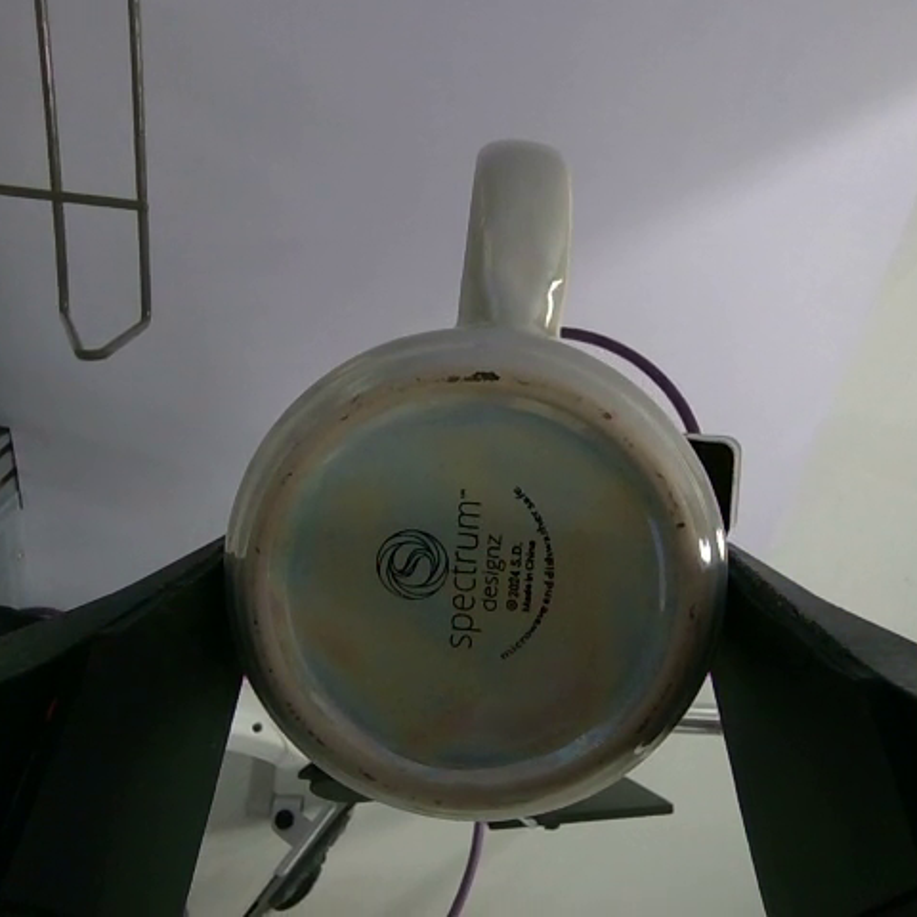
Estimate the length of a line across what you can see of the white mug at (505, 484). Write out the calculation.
True span ≈ 7.3 cm
Edge pixels: (235, 608), (664, 413)
Apparent span = √((664 - 235)² + (608 - 413)²) = 471 px
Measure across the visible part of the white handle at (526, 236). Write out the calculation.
True span ≈ 1.8 cm
Edge pixels: (469, 231), (568, 241)
Apparent span = √((568 - 469)² + (241 - 231)²) = 100 px
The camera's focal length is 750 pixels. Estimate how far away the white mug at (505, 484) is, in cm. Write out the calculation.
Distance from the camera = focal length · true span / apparent span = 750 · 7.3 / 471 = 11.6 cm
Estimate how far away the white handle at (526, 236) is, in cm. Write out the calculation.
Distance from the camera = focal length · true span / apparent span = 750 · 1.8 / 100 = 13.5 cm
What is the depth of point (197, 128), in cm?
62.9
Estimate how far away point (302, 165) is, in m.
0.654
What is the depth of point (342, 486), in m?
0.111
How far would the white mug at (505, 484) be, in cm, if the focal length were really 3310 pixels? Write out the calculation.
Distance from the camera = focal length · true span / apparent span = 3310 · 7.3 / 471 = 51.3 cm
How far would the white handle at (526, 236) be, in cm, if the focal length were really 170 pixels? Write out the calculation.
Distance from the camera = focal length · true span / apparent span = 170 · 1.8 / 100 = 3.1 cm
